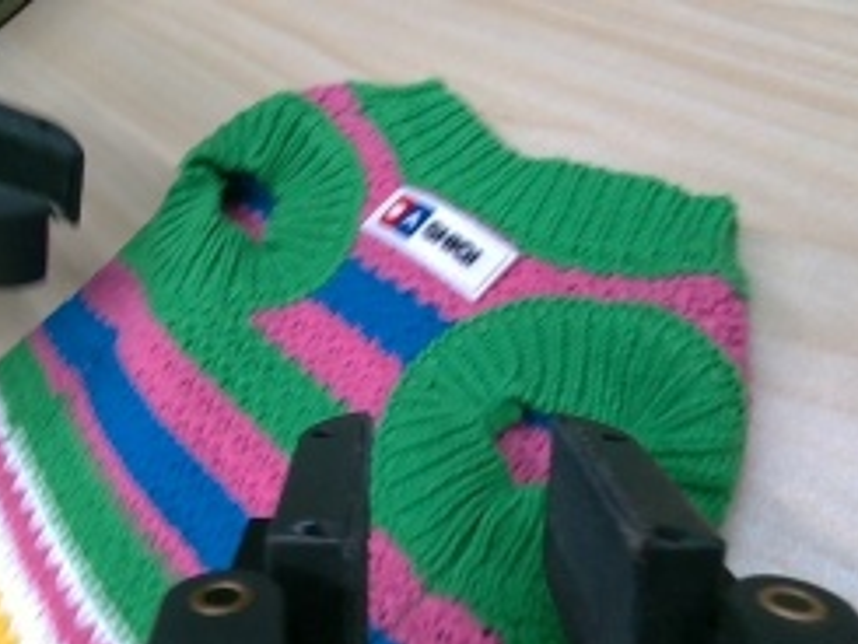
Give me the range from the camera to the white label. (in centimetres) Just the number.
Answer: 16.7
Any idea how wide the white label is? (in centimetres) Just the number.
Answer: 1.4
